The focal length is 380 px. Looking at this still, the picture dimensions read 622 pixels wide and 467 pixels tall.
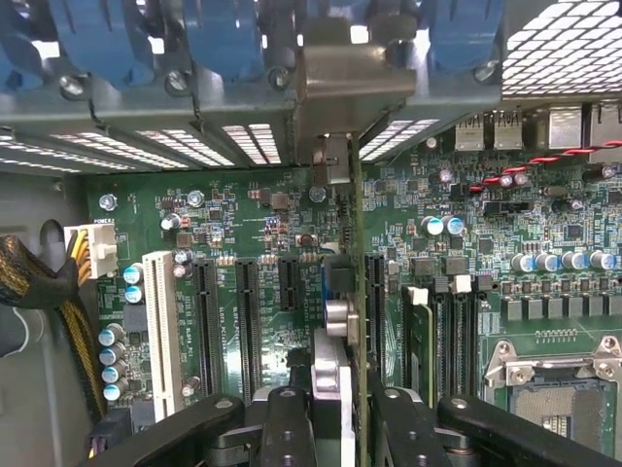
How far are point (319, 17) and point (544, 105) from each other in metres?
0.135

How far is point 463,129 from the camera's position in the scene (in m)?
0.171

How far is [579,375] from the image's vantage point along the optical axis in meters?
0.196

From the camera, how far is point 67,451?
17.1 cm

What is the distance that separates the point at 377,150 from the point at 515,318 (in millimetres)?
118

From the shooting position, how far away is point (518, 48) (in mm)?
103

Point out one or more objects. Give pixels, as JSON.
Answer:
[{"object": "gpu", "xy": [356, 291]}]

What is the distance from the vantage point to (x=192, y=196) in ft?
0.604

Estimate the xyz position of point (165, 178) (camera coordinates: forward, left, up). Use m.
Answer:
(0.184, 0.070, 0.029)

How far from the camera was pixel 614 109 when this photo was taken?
159 mm

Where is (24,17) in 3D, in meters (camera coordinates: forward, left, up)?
(0.066, 0.049, 0.038)

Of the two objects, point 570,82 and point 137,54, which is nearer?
point 137,54

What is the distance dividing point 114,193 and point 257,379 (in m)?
0.115

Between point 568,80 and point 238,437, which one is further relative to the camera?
point 568,80

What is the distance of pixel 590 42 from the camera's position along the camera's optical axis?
10.2 centimetres

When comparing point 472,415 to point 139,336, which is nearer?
point 472,415

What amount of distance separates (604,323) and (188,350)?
21.5cm

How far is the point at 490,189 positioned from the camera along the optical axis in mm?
187
